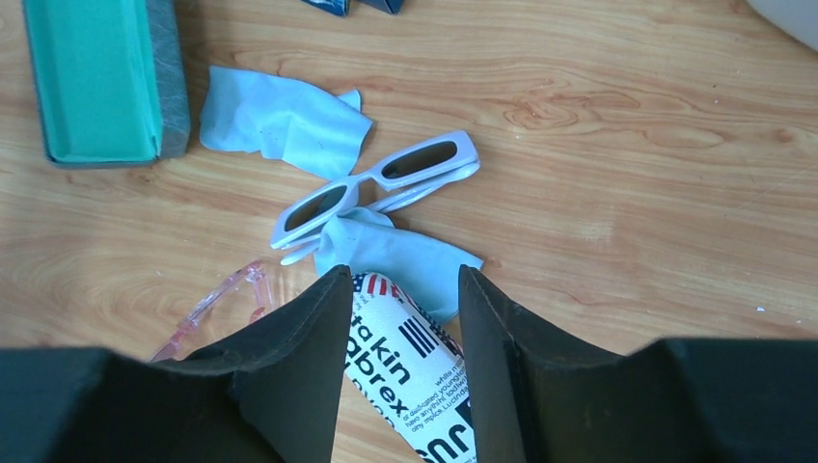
What's the minimum gripper opening that fits around the light blue cloth seen at (268, 113)? (Unit: meters)
Answer:
0.057 metres.
What's the camera depth reading for the white printed pack? (Unit: meters)
Answer:
0.241 metres.
Please tell me the depth of the light blue cloth seen at (268, 113) as seen from the camera. (Unit: meters)
Answer:
0.289 metres.
